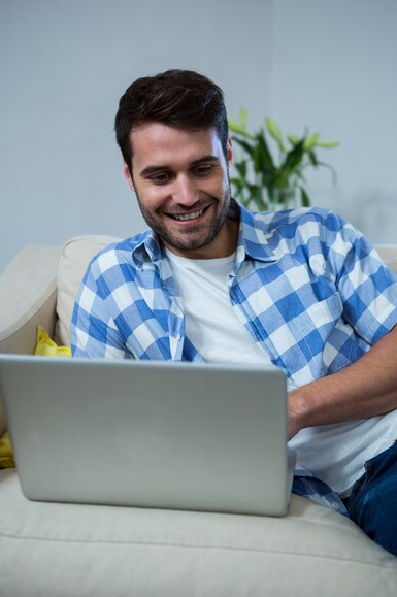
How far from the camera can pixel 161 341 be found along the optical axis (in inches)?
55.8

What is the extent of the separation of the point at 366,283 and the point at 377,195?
1.81 m

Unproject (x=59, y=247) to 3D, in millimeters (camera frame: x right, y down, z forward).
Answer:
(-368, -133, 2003)

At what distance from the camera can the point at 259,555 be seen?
1.07 meters

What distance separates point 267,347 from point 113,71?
6.42 feet

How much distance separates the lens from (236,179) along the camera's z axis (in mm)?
2890

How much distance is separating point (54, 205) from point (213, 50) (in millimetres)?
918

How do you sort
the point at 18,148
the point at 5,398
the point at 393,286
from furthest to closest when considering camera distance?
the point at 18,148 > the point at 393,286 > the point at 5,398

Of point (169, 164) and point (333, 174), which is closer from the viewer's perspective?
point (169, 164)

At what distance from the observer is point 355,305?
143 cm

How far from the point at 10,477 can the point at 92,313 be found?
34 centimetres

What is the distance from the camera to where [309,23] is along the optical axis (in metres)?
3.12

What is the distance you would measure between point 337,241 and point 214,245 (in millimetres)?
240

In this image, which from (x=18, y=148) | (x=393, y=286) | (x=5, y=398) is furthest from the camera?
(x=18, y=148)

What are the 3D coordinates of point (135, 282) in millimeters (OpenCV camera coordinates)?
(-121, -32, 1461)

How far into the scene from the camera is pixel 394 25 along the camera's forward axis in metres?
2.98

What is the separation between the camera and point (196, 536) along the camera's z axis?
1087mm

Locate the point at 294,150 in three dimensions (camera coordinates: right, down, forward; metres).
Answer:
(0.36, -0.55, 2.80)

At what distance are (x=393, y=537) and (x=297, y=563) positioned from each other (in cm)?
15

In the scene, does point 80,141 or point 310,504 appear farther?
point 80,141

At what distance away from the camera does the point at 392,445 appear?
1.30m

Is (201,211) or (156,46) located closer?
(201,211)

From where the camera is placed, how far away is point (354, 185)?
3164 mm
